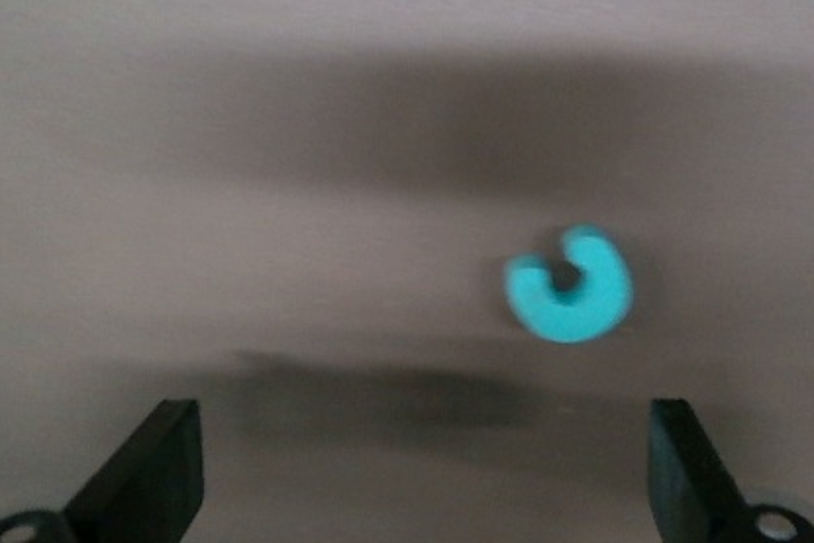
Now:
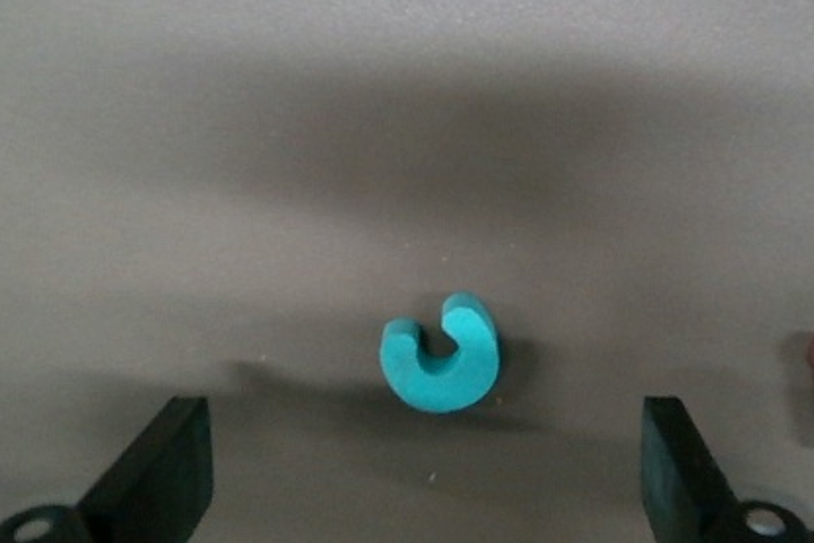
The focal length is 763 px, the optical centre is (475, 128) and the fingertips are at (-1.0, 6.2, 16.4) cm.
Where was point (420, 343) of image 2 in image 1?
[549, 275]
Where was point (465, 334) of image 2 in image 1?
[591, 263]
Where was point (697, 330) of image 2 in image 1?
out of view
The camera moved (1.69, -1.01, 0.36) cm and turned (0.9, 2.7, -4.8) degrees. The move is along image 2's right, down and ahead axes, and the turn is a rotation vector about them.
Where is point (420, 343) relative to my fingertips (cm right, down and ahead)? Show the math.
Match in image 1: (549, 275)
Lens distortion: small
With the camera's turn undone = (549, 275) rotated by (-0.9, -2.7, 4.8) degrees = (500, 291)
Disparity in x = 500 − 420 = 80 px
Pixels from centre = 500 − 475 = 25 px
Depth = (focal length × move right − pixels from centre × move ahead) ÷ disparity = (763 × 1.69 − 25 × 0.36) ÷ 80 = (1289.47 − 9) ÷ 80 = 1280.47 ÷ 80 = 16.0 cm
Right of the camera = (x − centre x) × depth ÷ focal length = (420 − 475) × 16.0 ÷ 763 = -1.2 cm
Down from the camera = (y − centre y) × depth ÷ focal length = (343 − 128) × 16.0 ÷ 763 = 4.5 cm
Offset = (right, down, depth) − fingertips = (-1.2, 4.5, 16.0) − (-1.0, 6.2, 16.4) = (-0.2, -1.7, -0.4) cm
Between the fingers? maybe
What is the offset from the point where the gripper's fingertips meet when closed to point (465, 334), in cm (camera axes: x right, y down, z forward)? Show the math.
Match in image 1: (591, 263)
Lens distortion: small
With the camera's turn undone = (591, 263) rotated by (-0.9, -2.7, 4.8) degrees = (543, 282)
Disparity in x = 543 − 465 = 78 px
Pixels from centre = 543 − 475 = 68 px
Depth = (focal length × move right − pixels from centre × move ahead) ÷ disparity = (763 × 1.69 − 68 × 0.36) ÷ 78 = (1289.47 − 24.48) ÷ 78 = 1264.99 ÷ 78 = 16.2 cm
Right of the camera = (x − centre x) × depth ÷ focal length = (465 − 475) × 16.2 ÷ 763 = -0.2 cm
Down from the camera = (y − centre y) × depth ÷ focal length = (334 − 128) × 16.2 ÷ 763 = 4.4 cm
Offset = (right, down, depth) − fingertips = (-0.2, 4.4, 16.2) − (-1.0, 6.2, 16.4) = (0.8, -1.8, -0.2) cm
Between the fingers? maybe
